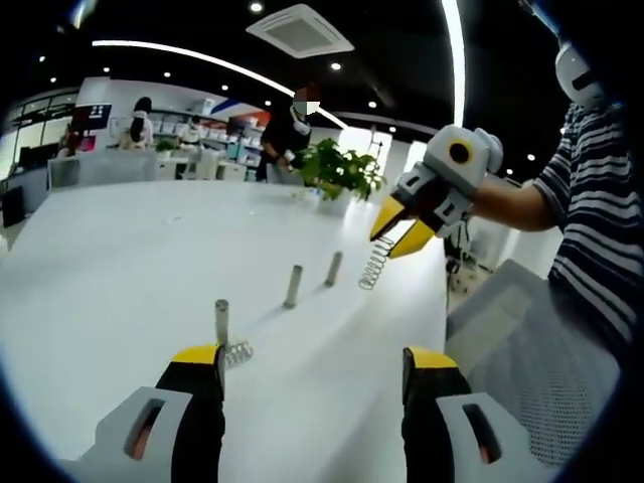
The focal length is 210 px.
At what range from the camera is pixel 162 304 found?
0.192 meters

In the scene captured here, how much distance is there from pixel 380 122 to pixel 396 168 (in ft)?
4.073

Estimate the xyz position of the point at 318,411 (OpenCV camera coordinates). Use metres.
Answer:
(0.000, 0.134, 0.140)

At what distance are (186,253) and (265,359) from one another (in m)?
0.238

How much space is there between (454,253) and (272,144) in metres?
2.873

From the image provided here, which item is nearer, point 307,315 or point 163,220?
point 307,315

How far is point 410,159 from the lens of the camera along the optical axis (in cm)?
435.9

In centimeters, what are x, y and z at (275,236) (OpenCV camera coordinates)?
(-10.1, -2.9, 49.0)

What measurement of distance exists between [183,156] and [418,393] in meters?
3.154

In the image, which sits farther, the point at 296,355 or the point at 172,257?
the point at 172,257

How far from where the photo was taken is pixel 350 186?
2.819 feet

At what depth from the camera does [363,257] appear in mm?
513

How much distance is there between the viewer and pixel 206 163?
2302mm

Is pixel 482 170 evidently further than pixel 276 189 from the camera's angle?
No

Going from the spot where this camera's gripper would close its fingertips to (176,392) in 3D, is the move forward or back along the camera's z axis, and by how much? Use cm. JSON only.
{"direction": "back", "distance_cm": 6.1}

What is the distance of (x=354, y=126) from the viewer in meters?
4.506

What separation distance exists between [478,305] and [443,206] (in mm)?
235

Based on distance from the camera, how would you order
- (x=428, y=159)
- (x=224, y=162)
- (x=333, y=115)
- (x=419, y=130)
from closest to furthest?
(x=428, y=159), (x=224, y=162), (x=419, y=130), (x=333, y=115)

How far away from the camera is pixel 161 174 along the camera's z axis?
6.404 ft

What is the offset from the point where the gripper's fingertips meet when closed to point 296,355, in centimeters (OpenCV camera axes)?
(-2.6, 4.8, 7.9)

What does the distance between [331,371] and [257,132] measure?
5.090 meters

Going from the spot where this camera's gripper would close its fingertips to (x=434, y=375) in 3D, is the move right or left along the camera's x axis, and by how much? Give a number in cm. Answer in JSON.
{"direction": "right", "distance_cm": 4.7}

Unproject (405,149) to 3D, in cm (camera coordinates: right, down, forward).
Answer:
(207.8, -240.7, 442.1)

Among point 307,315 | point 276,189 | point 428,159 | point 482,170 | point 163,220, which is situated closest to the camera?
point 482,170

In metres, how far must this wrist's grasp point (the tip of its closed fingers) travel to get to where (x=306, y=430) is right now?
0.082

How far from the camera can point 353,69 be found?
268.1 cm

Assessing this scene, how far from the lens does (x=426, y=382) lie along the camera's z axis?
0.224ft
